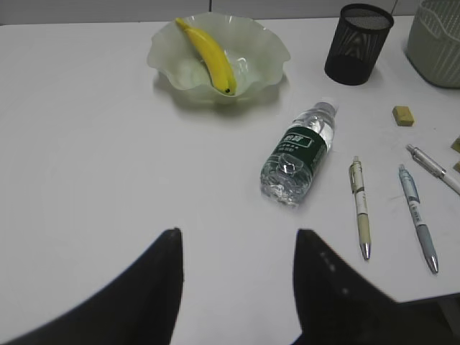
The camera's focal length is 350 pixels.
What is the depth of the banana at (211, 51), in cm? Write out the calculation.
True size: about 3.1 cm
Endpoints: (203, 57), (220, 47)
Size in pixels = sqrt((220 - 203)^2 + (57 - 47)^2) = 20 px
Distance from the camera = focal length * true size / size in pixels = 350 * 3.1 / 20 = 54.2 cm
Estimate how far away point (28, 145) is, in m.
0.45
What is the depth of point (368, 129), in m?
0.52
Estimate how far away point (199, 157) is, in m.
0.46
